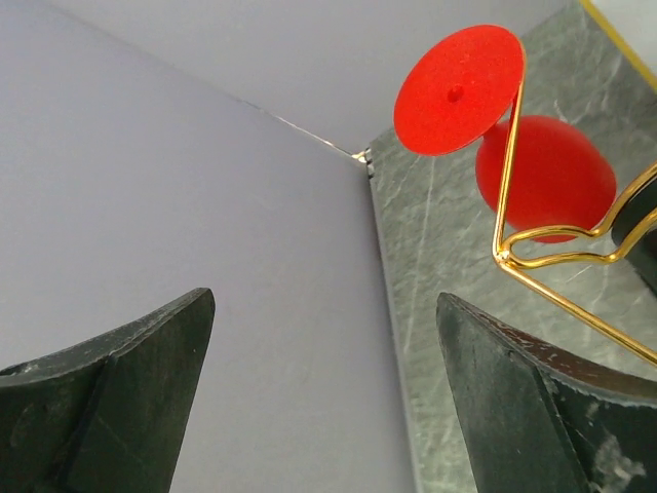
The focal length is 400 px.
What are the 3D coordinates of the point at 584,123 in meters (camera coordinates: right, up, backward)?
(0.288, 0.141, -0.446)

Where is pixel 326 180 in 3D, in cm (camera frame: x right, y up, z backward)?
(-0.1, 11.1, -65.0)

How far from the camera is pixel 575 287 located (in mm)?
416

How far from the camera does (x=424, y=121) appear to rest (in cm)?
22.4

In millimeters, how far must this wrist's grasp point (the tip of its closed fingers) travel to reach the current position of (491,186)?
183

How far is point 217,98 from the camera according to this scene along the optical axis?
0.55 metres

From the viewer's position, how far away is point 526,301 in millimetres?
451

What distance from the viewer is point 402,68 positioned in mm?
567

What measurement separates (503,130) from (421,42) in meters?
0.35

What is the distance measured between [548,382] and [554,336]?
16.02 inches

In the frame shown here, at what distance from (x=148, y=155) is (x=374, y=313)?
37.2cm

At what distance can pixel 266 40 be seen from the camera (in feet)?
1.65

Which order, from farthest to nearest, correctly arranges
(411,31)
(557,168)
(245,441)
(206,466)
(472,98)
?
1. (411,31)
2. (245,441)
3. (206,466)
4. (557,168)
5. (472,98)

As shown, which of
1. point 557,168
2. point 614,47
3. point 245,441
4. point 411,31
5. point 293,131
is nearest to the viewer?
point 557,168

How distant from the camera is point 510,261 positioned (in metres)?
0.18

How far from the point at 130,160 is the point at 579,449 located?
17.87 inches

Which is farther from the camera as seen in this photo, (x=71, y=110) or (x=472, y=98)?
(x=71, y=110)

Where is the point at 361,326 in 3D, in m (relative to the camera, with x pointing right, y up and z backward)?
(0.049, -0.110, -0.575)

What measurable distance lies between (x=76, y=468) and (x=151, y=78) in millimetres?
506

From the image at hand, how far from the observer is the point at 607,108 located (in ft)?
1.42

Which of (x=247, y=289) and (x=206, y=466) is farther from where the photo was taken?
(x=247, y=289)

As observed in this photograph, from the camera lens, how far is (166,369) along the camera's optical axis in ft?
0.35

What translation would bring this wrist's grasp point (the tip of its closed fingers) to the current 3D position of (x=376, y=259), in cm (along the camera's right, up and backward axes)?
(7.8, 0.2, -50.8)

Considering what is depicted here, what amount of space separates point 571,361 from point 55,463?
10.0 centimetres

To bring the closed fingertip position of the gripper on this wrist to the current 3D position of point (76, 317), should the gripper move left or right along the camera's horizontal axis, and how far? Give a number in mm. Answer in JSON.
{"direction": "left", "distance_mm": 212}

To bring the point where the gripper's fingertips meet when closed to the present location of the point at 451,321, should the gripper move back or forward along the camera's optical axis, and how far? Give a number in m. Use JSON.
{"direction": "back", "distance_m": 0.020}

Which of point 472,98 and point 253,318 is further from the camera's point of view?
point 253,318
